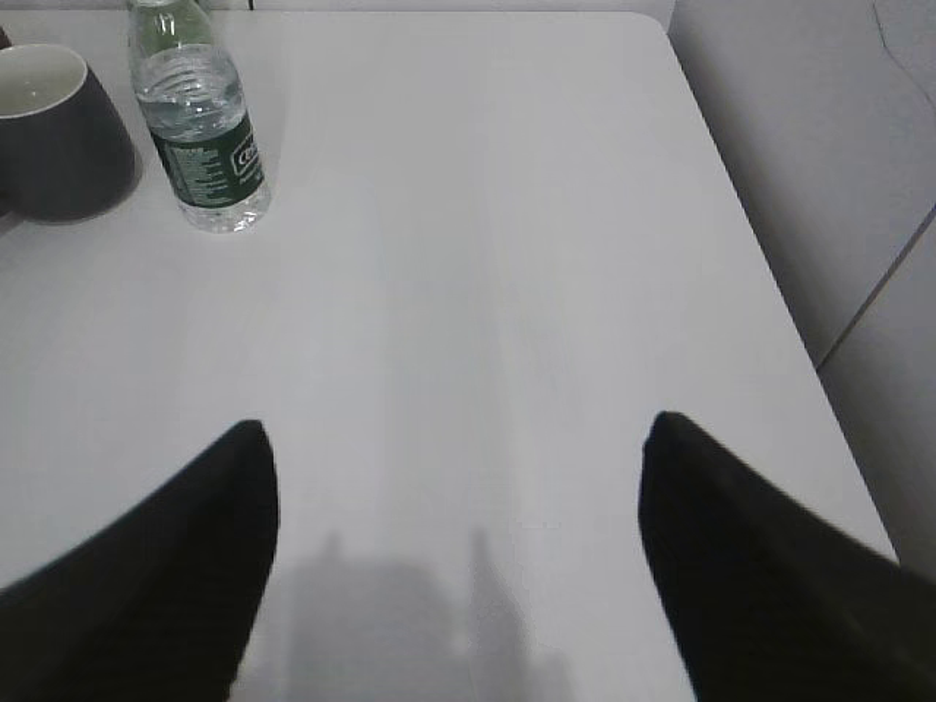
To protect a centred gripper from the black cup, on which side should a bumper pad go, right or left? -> left
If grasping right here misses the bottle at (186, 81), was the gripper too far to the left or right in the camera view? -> right
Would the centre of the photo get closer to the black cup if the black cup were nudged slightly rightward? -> yes
